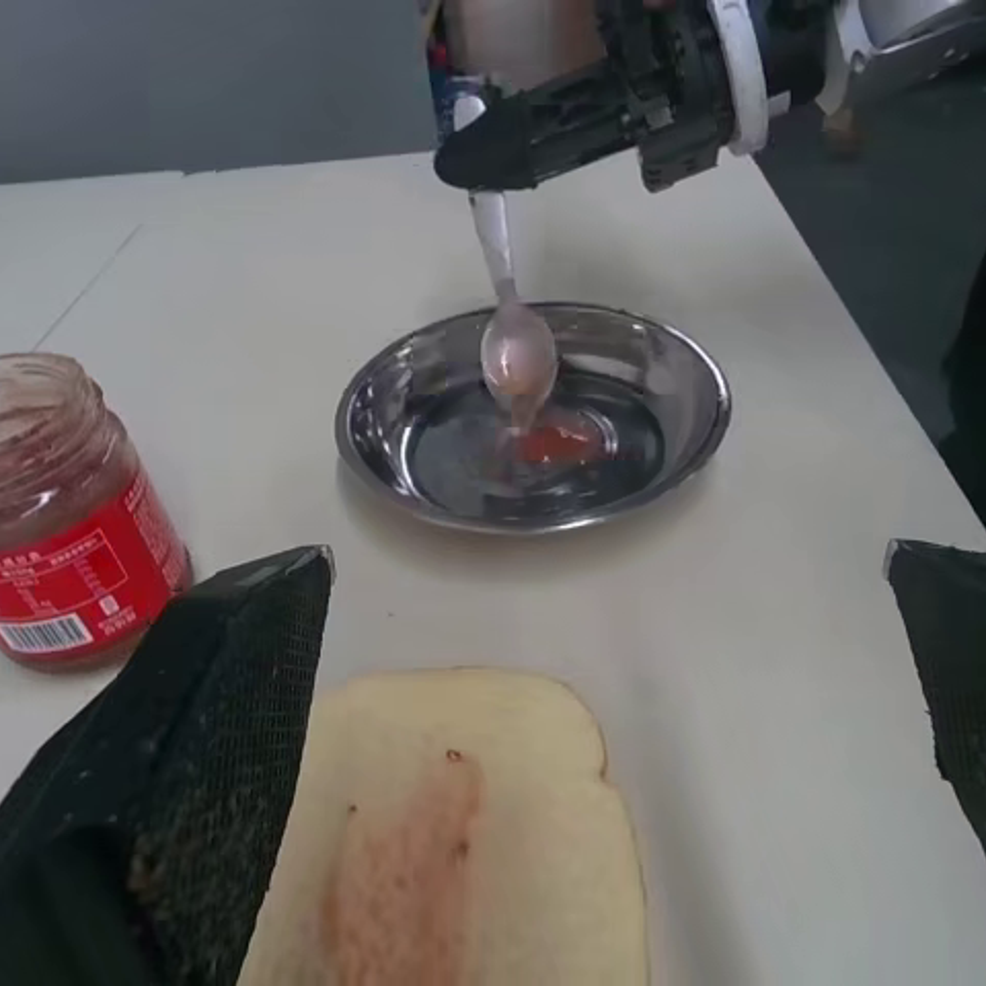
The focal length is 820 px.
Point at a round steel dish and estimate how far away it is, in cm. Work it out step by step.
Position in the image: (418, 426)
Edge pixels: (338, 440), (728, 398)
Apparent size = sqrt((728 - 338)^2 + (440 - 398)^2) = 392 px
Actual size ≈ 13.3 cm
Distance = focal length * actual size / apparent size = 820 * 13.3 / 392 = 27.8 cm
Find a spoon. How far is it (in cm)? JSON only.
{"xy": [518, 354], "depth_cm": 29.1}
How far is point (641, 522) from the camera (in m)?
0.268
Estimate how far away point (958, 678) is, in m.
0.083
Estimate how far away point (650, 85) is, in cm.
25.5
